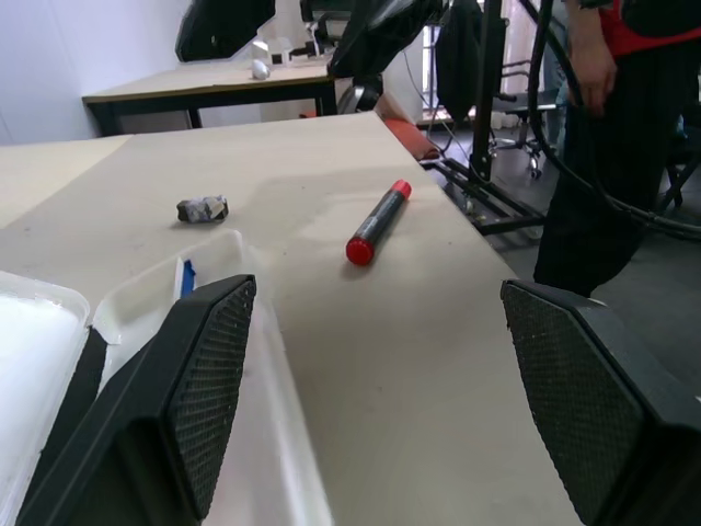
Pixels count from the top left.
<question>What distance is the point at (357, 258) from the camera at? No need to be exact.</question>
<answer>286 mm</answer>
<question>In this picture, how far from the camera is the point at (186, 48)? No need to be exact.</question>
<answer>219 mm</answer>
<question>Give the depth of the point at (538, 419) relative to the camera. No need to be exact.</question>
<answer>85 mm</answer>
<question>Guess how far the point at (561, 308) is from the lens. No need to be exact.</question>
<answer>78 mm</answer>
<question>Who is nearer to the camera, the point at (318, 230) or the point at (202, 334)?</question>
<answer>the point at (202, 334)</answer>
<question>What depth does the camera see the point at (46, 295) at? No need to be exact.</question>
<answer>173 mm</answer>
